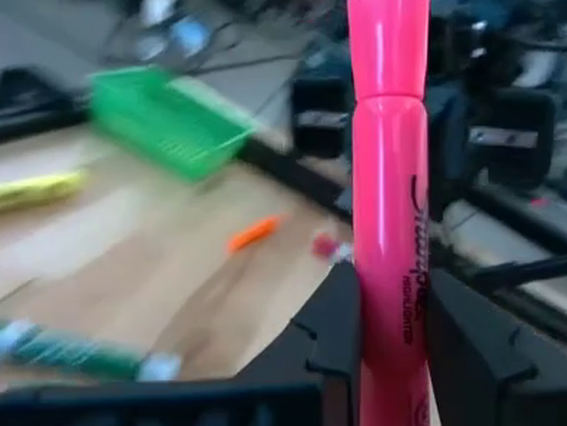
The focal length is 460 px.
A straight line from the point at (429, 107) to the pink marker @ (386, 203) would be 202 mm long.
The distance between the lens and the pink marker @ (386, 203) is 90 mm.
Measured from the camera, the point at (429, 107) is 270 mm away.
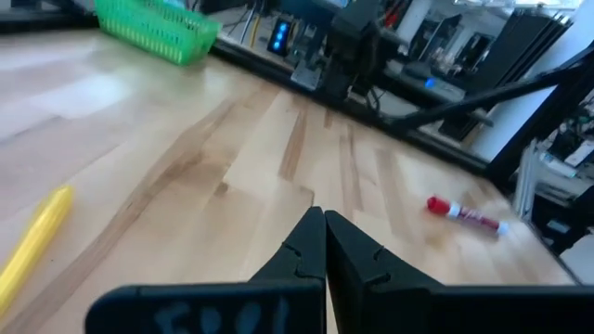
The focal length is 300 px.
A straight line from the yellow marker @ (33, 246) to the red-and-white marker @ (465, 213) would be 416 mm long.
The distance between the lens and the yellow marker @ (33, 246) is 150 mm.
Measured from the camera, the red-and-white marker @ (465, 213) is 381 mm away.
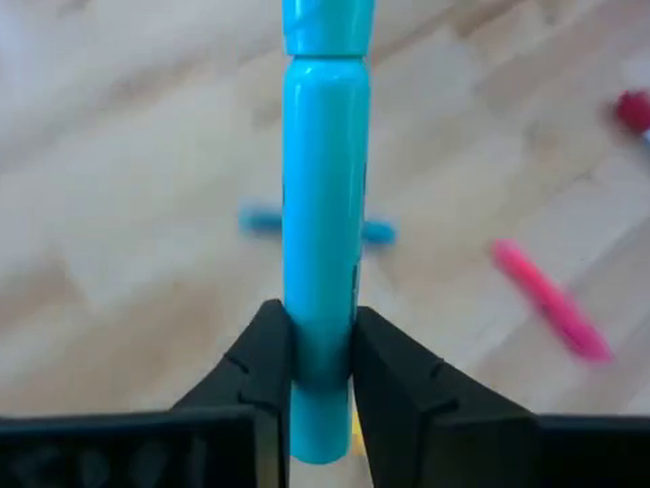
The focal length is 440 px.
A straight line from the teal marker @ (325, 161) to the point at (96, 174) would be 183 mm long.
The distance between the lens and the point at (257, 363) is 73 mm.
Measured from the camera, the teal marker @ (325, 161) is 82 mm away.
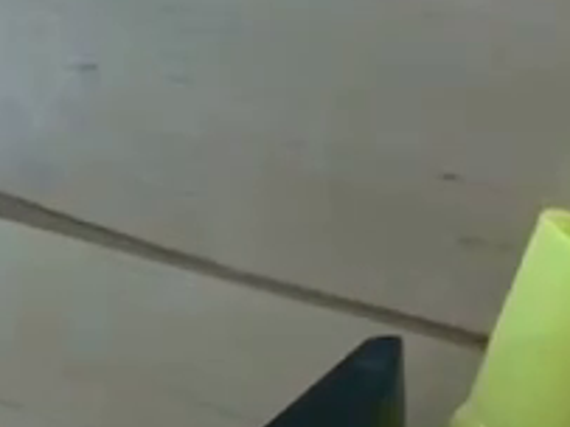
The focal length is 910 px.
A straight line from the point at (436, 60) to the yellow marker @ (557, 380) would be 40 mm long.
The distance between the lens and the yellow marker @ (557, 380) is 97 mm.
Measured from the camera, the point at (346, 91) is 112 mm away.
